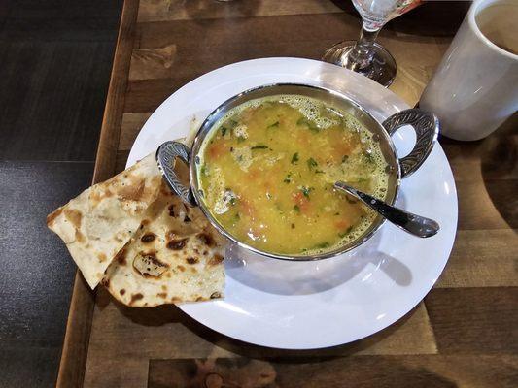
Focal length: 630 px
1. Which is at less depth: the metal spoon seen at column 394, row 213 or point column 45, row 255?
The metal spoon seen at column 394, row 213
2. What's the distance from my viewpoint to the metal serving bowl seen at column 335, row 101 in inches?
20.3 in
3. What's the depth to the round ceramic plate seen at column 323, row 282 in inches?
18.5 in
4. what is distance of the triangular bread piece seen at column 106, row 217 to the camera
(Unit: inches)
18.6 in
